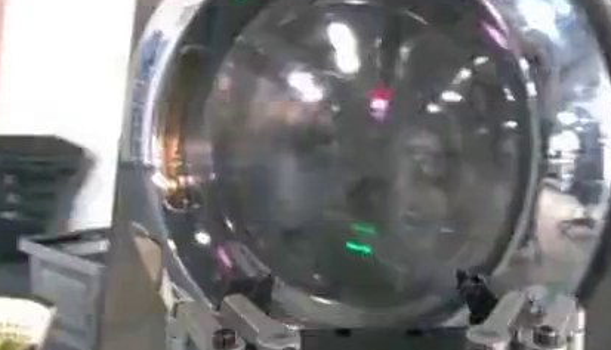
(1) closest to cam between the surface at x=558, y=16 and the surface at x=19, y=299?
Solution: The surface at x=558, y=16 is closer.
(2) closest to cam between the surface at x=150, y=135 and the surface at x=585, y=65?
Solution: The surface at x=585, y=65 is closer.
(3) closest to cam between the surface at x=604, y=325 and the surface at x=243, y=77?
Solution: The surface at x=604, y=325 is closer.
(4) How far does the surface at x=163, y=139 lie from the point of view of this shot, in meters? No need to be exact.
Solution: Its depth is about 0.57 meters.
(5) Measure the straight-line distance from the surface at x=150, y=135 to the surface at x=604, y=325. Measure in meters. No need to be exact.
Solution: It's about 0.50 meters.
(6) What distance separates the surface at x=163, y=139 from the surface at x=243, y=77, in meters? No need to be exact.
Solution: My estimate is 0.12 meters.
